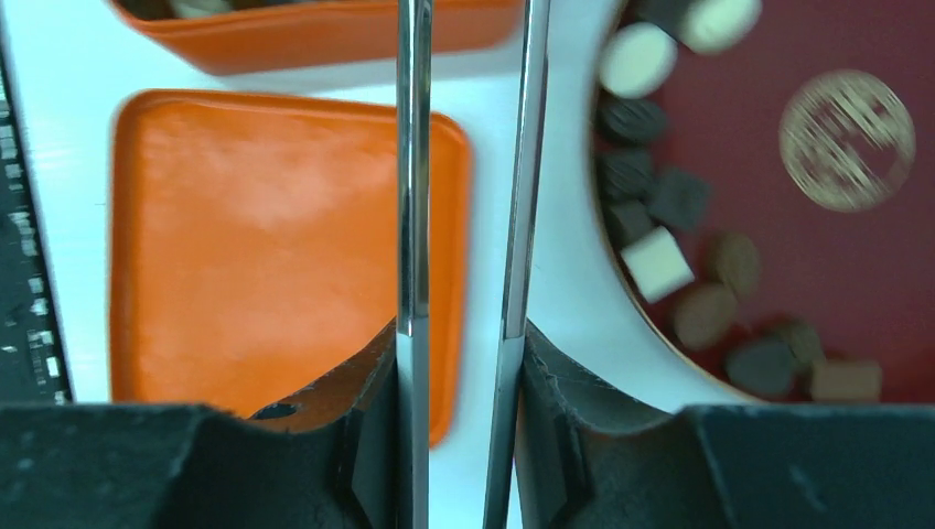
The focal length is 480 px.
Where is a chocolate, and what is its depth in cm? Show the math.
Location: (706, 309)
Edges: (678, 338), (730, 292)
Apparent span = √((730 − 678)² + (338 − 292)²) = 69 px
Actual span ≈ 3.6 cm
Distance = focal length × actual span / apparent span = 480 × 3.6 / 69 = 25.0 cm
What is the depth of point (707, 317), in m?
0.246
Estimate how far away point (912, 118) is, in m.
0.255
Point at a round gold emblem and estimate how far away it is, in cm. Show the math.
Location: (846, 129)
Edges: (808, 82), (886, 198)
Apparent span = √((886 − 808)² + (198 − 82)²) = 140 px
Actual span ≈ 7.8 cm
Distance = focal length × actual span / apparent span = 480 × 7.8 / 140 = 26.7 cm
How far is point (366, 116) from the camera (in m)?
0.252
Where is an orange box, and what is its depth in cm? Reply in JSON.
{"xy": [297, 35], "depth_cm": 21.4}
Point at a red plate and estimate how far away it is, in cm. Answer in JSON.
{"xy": [799, 112], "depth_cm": 25.3}
